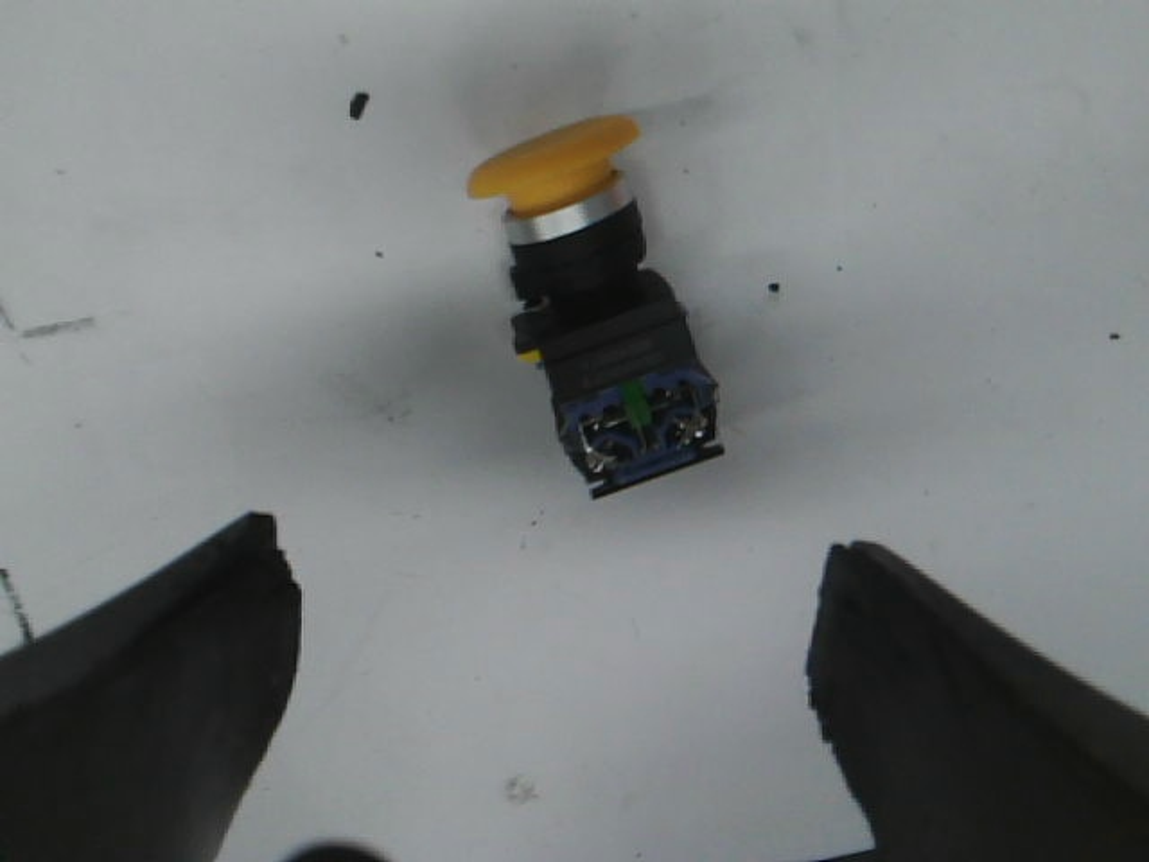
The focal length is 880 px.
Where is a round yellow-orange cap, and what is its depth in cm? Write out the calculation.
Pixel: (557, 169)
Edges: (483, 197), (634, 139)
Apparent span = √((634 - 483)² + (197 - 139)²) = 162 px
True span ≈ 3.3 cm
Depth = focal length × true span / apparent span = 880 × 3.3 / 162 = 17.9 cm
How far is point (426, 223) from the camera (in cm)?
20.6
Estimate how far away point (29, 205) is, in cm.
19.8
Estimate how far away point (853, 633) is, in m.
0.104
